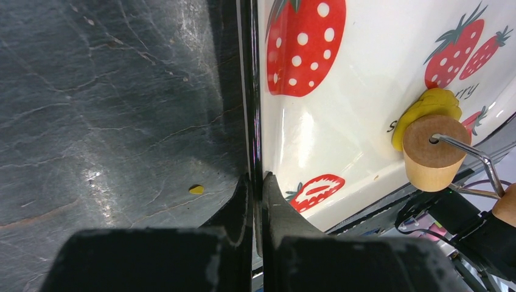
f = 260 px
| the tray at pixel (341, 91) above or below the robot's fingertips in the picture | above |
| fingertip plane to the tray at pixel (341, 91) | 1.3 inches |
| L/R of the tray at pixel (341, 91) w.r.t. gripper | right |
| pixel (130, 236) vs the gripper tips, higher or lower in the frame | lower |
